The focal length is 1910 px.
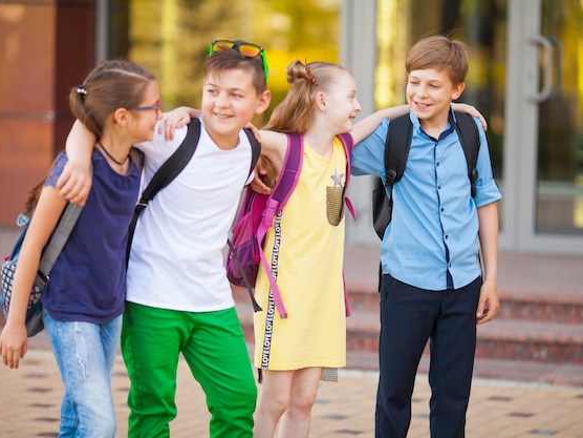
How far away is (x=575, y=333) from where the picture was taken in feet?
38.7

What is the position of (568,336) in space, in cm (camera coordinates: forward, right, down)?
(1165, 169, 72)

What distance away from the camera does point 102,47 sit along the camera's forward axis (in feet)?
57.3

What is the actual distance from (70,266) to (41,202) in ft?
0.89

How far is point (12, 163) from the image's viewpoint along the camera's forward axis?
16656 millimetres

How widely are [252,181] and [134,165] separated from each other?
0.81 meters

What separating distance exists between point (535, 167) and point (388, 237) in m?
8.50

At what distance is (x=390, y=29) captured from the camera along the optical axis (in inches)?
628

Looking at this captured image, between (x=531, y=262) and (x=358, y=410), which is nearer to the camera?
(x=358, y=410)

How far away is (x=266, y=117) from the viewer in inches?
744

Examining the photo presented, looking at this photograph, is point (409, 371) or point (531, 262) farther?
point (531, 262)

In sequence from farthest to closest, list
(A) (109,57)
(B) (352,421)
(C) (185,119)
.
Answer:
(A) (109,57) → (B) (352,421) → (C) (185,119)

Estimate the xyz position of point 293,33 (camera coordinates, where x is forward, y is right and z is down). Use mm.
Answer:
(18835, 16, -1834)

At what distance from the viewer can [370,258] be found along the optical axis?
1490 cm

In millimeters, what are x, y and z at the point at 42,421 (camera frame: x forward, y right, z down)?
(9221, -1205, 979)

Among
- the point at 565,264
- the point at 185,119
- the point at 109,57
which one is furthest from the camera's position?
the point at 109,57

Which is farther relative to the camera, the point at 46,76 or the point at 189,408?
the point at 46,76

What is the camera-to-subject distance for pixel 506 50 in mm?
15643

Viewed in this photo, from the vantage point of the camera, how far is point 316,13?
60.7 feet

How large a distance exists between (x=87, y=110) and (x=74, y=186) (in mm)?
412

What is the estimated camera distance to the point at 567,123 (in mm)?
15872

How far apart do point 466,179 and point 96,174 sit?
65.5 inches

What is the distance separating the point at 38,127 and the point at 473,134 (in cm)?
981
